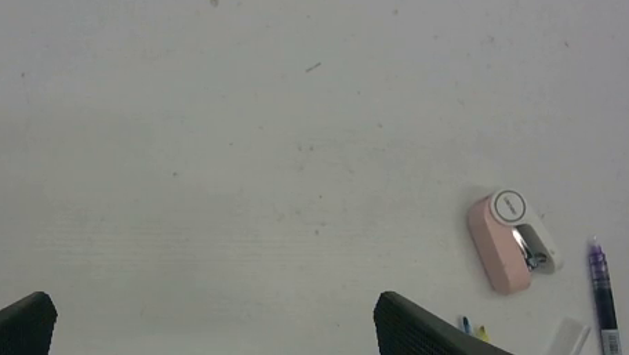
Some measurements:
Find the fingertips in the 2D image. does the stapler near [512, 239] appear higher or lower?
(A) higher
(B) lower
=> A
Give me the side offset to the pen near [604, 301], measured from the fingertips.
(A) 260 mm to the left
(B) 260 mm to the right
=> B
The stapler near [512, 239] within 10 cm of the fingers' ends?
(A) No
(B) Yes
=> A
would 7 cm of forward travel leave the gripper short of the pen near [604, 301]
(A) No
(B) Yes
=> B
